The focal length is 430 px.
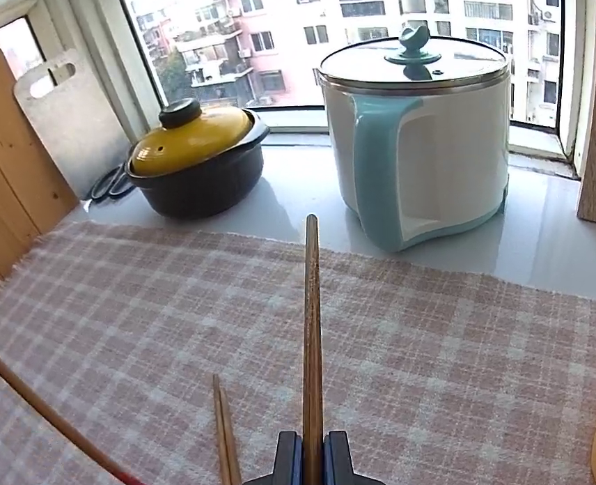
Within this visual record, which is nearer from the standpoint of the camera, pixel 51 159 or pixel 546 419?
pixel 546 419

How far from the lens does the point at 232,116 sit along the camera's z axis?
481mm

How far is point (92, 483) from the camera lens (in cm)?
25.5

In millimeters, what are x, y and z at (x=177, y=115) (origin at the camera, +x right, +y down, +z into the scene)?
(-134, -147, 456)

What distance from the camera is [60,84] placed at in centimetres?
57.1

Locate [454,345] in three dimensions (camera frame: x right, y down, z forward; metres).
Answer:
(0.112, 0.071, 0.284)

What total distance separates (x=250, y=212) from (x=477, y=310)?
27.0cm

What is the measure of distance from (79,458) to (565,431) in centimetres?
35.6

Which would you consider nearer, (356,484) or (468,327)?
(356,484)

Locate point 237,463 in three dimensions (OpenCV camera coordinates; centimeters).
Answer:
(-4.1, 14.2, 25.1)

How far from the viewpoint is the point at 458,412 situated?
24.5 centimetres

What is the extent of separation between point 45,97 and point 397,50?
507mm

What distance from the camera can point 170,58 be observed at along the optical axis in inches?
26.10

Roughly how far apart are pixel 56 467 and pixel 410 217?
35.8 cm

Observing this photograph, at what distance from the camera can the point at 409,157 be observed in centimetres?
31.2

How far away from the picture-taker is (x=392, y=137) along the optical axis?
285 mm

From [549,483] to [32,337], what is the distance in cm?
49.7

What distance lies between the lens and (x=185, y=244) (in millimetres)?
455

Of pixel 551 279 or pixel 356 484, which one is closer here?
pixel 356 484

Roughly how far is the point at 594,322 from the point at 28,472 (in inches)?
18.84

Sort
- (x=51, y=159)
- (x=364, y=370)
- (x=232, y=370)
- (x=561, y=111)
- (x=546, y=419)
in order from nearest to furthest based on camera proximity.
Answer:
(x=546, y=419), (x=364, y=370), (x=232, y=370), (x=561, y=111), (x=51, y=159)

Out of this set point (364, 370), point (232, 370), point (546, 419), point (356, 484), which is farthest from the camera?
point (232, 370)

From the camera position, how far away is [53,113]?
1.866 feet
